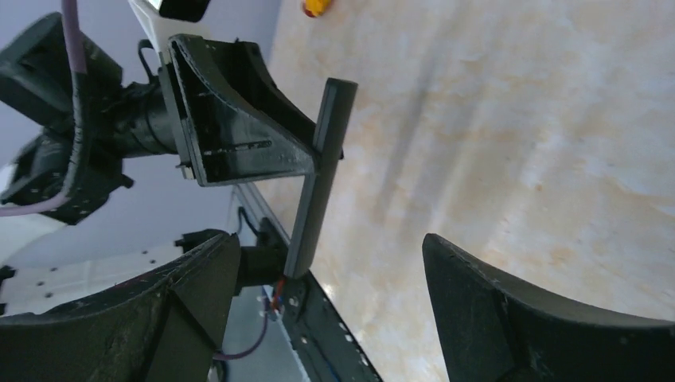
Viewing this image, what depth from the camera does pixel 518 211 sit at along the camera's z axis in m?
0.236

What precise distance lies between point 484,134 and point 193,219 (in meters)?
0.692

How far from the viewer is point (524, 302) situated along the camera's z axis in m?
0.077

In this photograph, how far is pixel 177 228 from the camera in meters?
0.774

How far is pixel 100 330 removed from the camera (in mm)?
62

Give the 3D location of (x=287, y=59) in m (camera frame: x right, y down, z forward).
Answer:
(-0.084, -0.225, 0.577)

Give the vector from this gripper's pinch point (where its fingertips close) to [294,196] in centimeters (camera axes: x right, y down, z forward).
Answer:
(-6.2, -1.6, 38.3)

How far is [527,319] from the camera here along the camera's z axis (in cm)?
6.9

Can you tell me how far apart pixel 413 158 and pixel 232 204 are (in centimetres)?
58.1

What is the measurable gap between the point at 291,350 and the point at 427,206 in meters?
0.336

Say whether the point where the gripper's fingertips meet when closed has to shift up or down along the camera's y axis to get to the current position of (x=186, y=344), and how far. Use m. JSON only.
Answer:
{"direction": "down", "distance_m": 0.023}

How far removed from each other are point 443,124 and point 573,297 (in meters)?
0.159

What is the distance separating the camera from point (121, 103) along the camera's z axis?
0.270 m

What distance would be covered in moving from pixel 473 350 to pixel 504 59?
225 millimetres

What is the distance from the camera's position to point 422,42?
0.319 meters

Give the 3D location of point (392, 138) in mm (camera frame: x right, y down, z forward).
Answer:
(56, -55, 348)

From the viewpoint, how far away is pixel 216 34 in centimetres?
63.2

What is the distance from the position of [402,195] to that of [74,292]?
1.288 ft

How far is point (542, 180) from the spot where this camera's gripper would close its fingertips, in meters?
0.159

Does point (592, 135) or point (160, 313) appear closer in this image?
point (160, 313)

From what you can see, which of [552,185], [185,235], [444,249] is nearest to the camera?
[444,249]

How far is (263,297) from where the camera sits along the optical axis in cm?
60.5

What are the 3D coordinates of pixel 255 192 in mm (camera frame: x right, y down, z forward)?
(-163, -2, 680)

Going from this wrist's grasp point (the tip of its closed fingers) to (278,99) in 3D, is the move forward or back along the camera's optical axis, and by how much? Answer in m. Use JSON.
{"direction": "forward", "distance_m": 0.113}

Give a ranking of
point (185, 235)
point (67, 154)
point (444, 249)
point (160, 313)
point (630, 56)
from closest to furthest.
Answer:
point (160, 313) < point (444, 249) < point (630, 56) < point (67, 154) < point (185, 235)

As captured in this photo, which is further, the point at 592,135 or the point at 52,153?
the point at 52,153

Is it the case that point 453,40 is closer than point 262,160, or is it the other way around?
point 262,160
